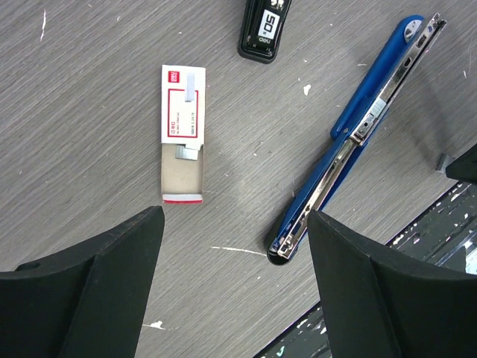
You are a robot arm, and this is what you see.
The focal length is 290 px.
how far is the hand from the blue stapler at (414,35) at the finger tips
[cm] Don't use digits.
Twenty-seven centimetres.
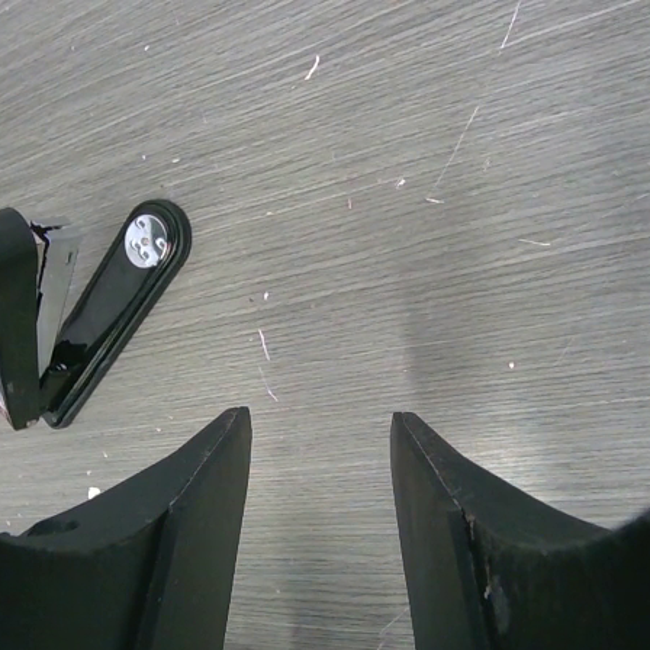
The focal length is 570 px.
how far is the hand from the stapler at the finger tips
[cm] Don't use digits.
Twenty-one centimetres.
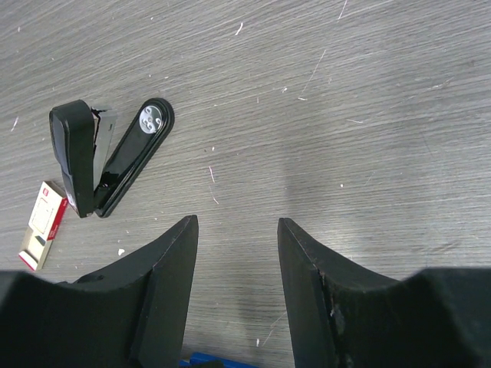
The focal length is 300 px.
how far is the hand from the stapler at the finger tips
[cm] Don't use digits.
Twenty-one centimetres.
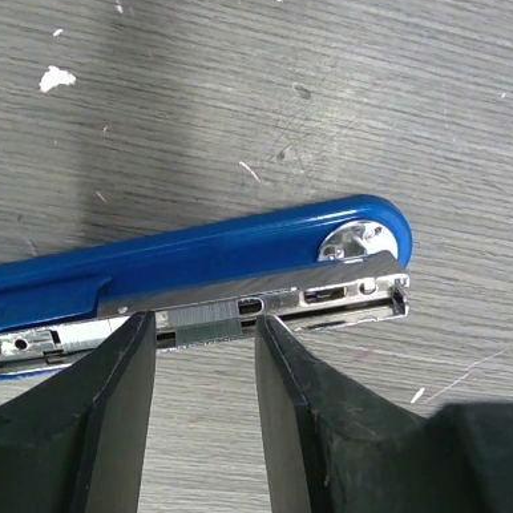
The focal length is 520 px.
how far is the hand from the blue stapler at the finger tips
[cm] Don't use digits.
Four centimetres.
